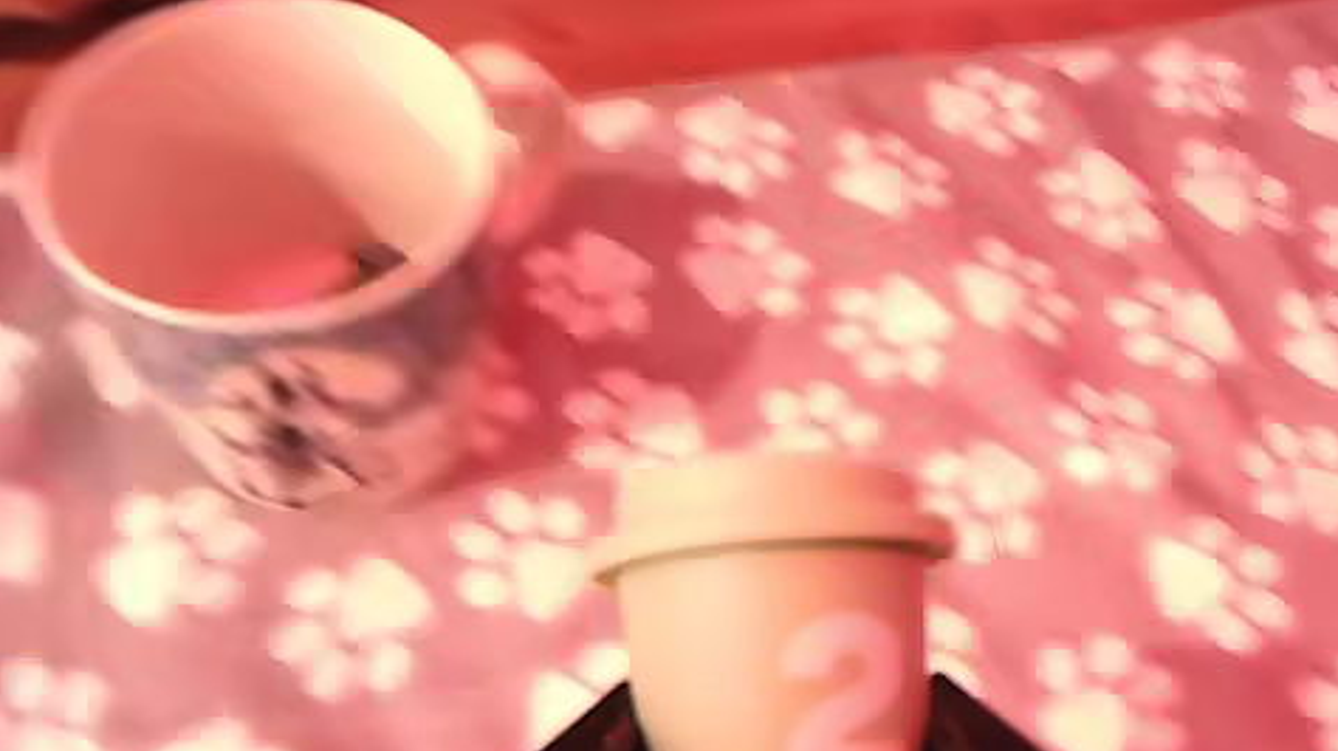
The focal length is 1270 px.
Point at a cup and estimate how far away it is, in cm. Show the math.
Position in the image: (766, 577)
Edge pixels: (636, 710), (927, 710)
Span in pixels = 927 - 636 = 291 px
Physical span ≈ 2.6 cm
Depth = focal length · physical span / span in pixels = 1270 · 2.6 / 291 = 11.3 cm
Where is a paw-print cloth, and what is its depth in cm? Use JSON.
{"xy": [1232, 317], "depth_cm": 33.9}
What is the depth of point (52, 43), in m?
0.35
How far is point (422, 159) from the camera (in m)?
0.27
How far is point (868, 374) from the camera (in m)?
0.32
